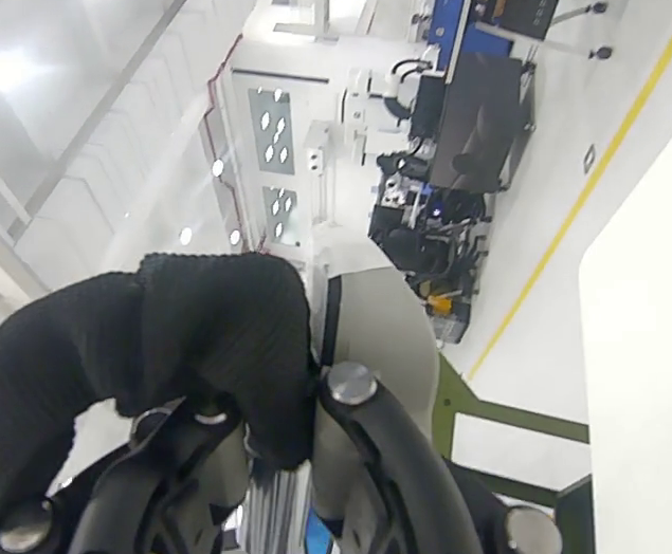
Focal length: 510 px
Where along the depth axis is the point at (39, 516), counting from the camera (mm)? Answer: 71 mm.
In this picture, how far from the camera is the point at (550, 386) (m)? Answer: 2.632 m.
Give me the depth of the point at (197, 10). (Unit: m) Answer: 4.342 m.
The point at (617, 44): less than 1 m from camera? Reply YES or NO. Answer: NO.
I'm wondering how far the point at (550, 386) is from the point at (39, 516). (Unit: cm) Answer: 283.4 cm.
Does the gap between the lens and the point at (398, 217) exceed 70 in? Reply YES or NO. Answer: YES.
